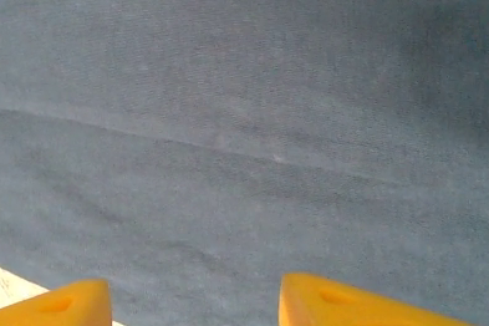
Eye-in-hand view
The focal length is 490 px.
[request] Determine the axial distance between the fingertips and the cloth at (183, 59). Use cm.
[reply] 9.1
[request] For the hand to aim right at the cloth at (183, 59), up or down according to its camera?
[reply] up
[request] How far left or right of the fingertips is the cloth at (183, 59) in cm?
[reply] left: 0.3
